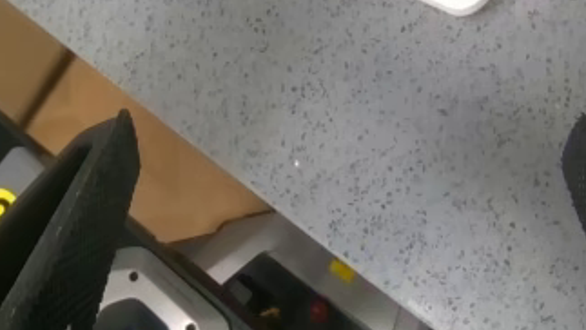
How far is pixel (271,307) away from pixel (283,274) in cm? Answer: Close to 5.8cm.
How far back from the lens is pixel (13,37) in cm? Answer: Roughly 122.8cm.
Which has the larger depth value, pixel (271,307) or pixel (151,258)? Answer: Pixel (271,307) is the more distant one.
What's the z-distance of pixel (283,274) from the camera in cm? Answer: 100.0cm.
